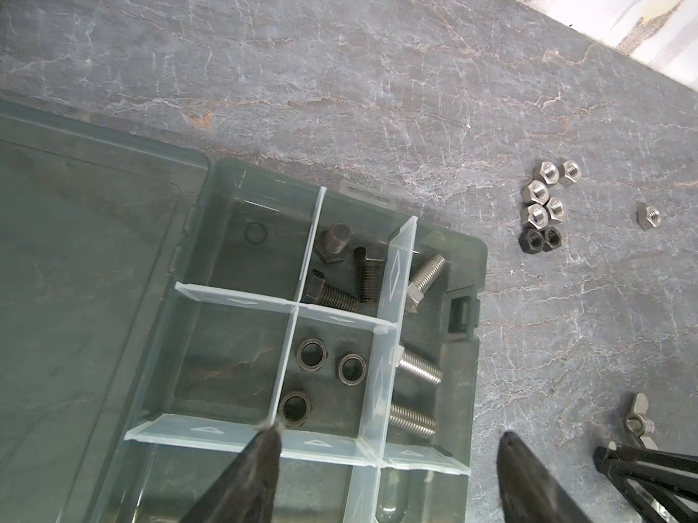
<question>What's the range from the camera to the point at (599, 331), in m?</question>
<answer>0.305 m</answer>
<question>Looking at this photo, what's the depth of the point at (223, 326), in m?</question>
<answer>0.236 m</answer>
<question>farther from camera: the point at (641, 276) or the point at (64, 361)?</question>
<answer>The point at (641, 276)</answer>
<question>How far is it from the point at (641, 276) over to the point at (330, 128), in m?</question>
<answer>0.372 m</answer>
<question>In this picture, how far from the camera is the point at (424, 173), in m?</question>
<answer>0.299 m</answer>
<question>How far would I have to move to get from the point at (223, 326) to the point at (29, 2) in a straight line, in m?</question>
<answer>0.254 m</answer>
